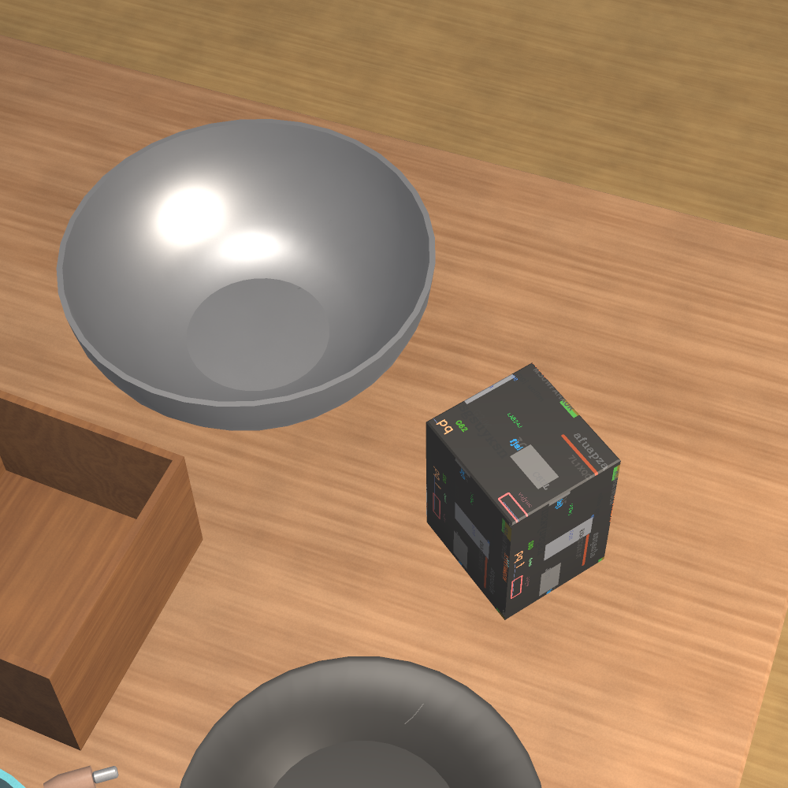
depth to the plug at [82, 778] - 70 centimeters
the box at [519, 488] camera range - 70 centimeters
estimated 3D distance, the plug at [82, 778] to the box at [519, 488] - 23 centimeters
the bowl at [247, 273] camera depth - 88 centimeters
